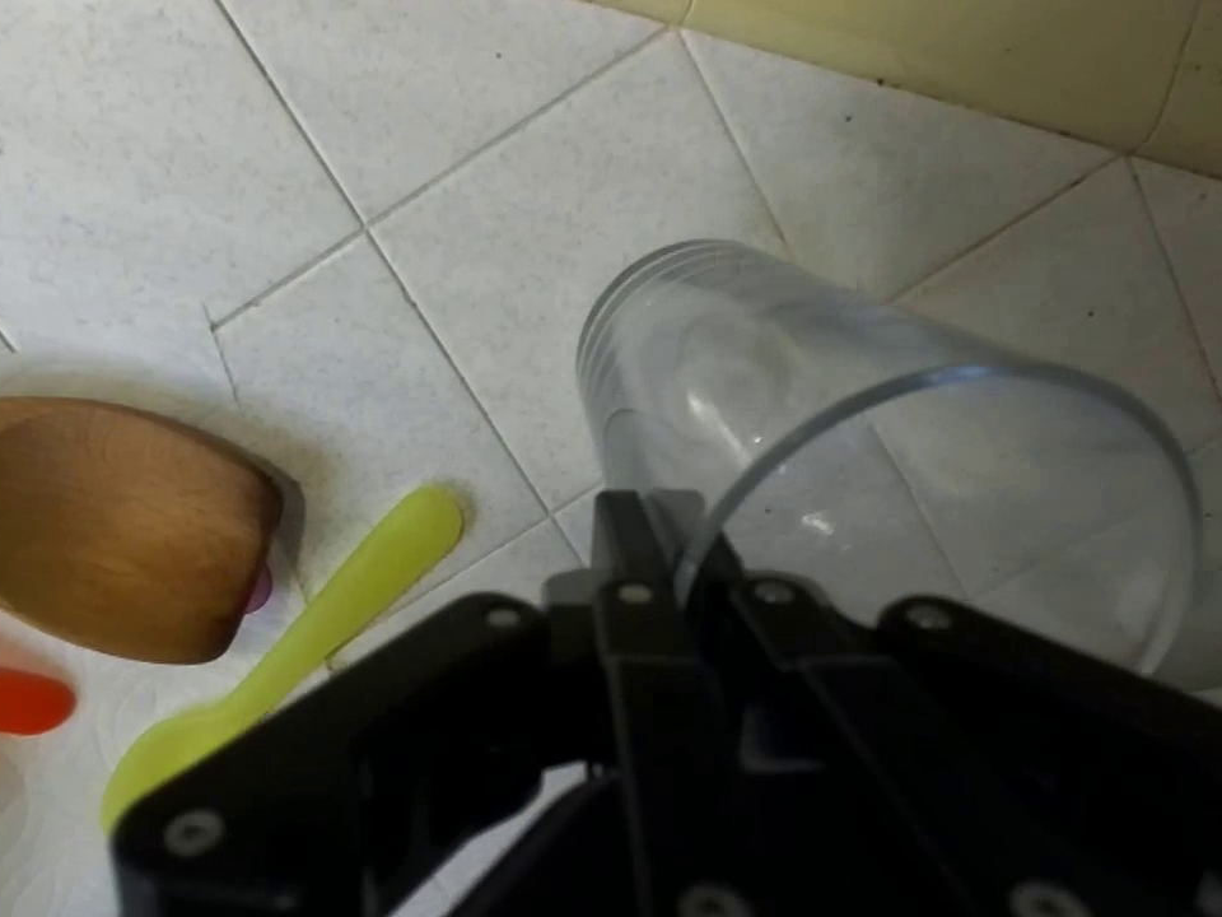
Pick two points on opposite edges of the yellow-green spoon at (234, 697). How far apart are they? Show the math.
True span ≈ 15.6 cm
Endpoints: (102, 818), (453, 500)
Span in the image = sqrt((453 - 102)^2 + (818 - 500)^2) = 474 px
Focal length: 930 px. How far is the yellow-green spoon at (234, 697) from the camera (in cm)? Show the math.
Depth = focal length * true span / span in the image = 930 * 15.6 / 474 = 30.6 cm
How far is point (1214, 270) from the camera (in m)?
0.31
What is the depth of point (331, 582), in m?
0.30
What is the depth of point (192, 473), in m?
0.28
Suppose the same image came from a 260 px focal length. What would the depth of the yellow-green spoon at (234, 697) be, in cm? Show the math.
Depth = focal length * true span / span in the image = 260 * 15.6 / 474 = 8.6 cm
